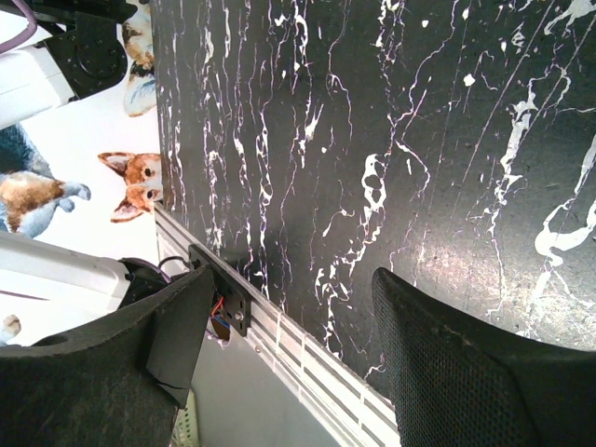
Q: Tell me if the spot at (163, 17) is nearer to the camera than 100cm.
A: yes
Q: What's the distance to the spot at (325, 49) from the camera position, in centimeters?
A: 29.9
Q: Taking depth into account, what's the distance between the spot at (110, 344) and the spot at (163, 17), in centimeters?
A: 63.7
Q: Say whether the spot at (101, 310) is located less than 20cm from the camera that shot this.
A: no
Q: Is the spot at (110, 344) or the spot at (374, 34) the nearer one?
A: spot at (110, 344)
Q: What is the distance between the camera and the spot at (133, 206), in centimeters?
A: 76.6
